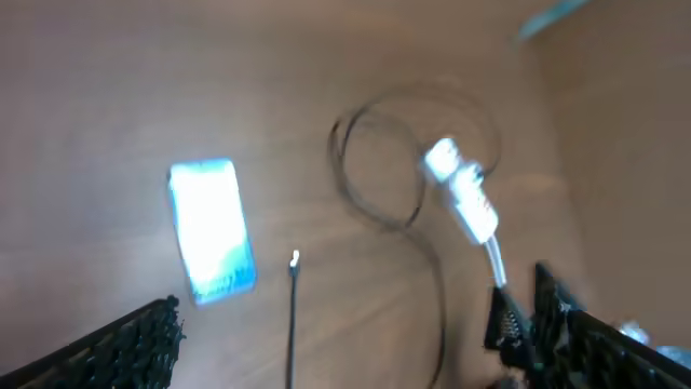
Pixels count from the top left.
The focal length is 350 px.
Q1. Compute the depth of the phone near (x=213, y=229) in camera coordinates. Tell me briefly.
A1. Somewhere near 42.1 cm.

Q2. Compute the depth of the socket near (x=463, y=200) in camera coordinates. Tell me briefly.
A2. Somewhere near 64.0 cm.

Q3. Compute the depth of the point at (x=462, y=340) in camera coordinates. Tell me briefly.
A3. Somewhere near 61.7 cm.

